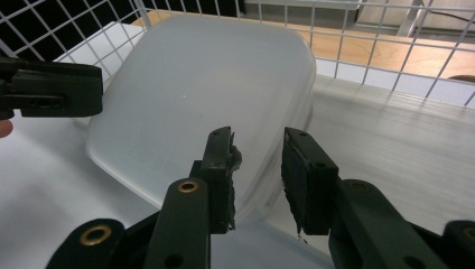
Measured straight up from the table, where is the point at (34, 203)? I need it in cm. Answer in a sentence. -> It's 0.0 cm up.
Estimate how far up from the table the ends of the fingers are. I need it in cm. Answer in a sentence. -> The drop is 7.3 cm.
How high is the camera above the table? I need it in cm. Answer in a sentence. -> The camera is at 16.3 cm.
